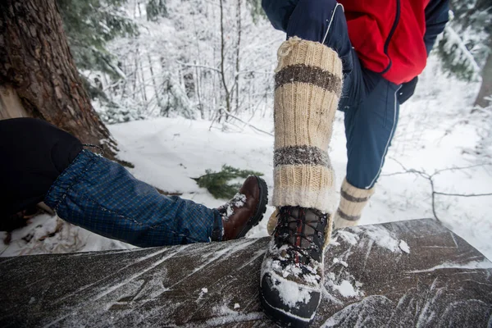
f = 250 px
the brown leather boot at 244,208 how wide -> 0.097 m
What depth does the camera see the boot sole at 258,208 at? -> 0.677 m
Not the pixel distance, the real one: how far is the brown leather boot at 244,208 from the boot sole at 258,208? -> 0.045 m
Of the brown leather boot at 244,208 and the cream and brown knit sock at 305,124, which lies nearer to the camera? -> The cream and brown knit sock
